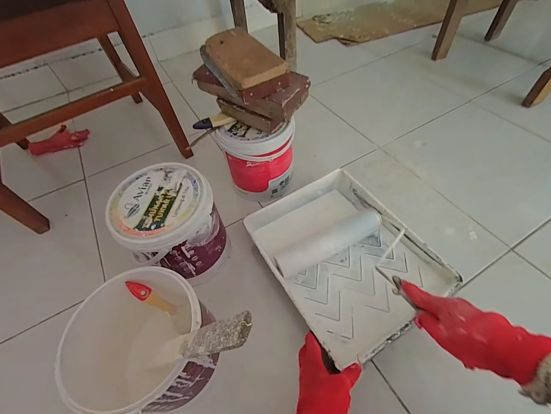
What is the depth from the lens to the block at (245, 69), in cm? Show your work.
Edge pixels: (218, 32), (273, 93)
Physical span across the view ≈ 15.3 cm
Span in pixels = √((273 − 218)² + (93 − 32)²) = 82 px
Focal length ≈ 270 px
Depth = focal length × physical span / span in pixels = 270 × 15.3 / 82 = 50.4 cm
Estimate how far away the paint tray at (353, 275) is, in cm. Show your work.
Edge pixels: (299, 189), (401, 335)
Physical span across the view ≈ 37.6 cm
Span in pixels = √((401 − 299)² + (335 − 189)²) = 178 px
Depth = focal length × physical span / span in pixels = 270 × 37.6 / 178 = 57.0 cm
